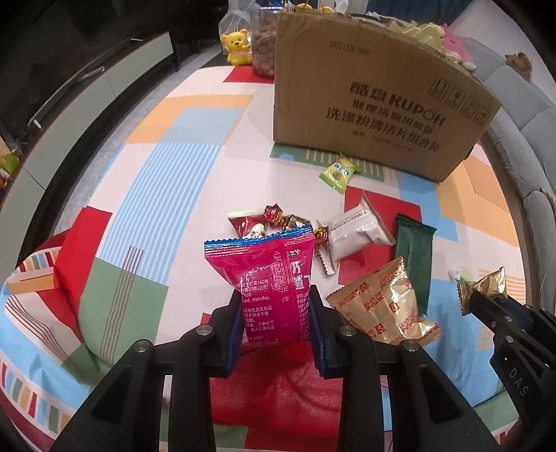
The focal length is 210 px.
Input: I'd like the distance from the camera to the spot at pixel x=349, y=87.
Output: 146 mm
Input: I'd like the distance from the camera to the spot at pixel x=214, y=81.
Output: 312 mm
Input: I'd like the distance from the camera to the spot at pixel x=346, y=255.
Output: 164 mm
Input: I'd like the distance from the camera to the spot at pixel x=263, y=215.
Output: 184 mm
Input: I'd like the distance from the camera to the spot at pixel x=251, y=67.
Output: 335 mm
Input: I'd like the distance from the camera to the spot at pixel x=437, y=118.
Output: 140 mm
